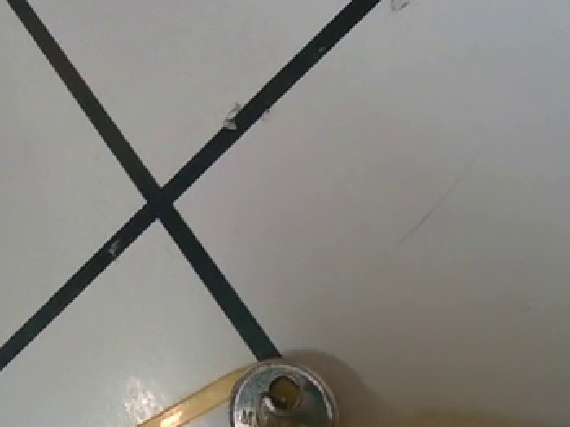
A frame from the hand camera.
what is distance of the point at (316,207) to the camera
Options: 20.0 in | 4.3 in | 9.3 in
4.3 in
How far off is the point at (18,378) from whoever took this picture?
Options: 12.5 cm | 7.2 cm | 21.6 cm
12.5 cm
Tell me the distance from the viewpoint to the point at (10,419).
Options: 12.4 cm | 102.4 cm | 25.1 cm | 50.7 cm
12.4 cm
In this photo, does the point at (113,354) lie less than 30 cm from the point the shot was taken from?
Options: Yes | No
Yes
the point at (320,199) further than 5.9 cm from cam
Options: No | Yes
Yes
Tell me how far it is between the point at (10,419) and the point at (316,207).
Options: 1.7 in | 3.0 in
3.0 in
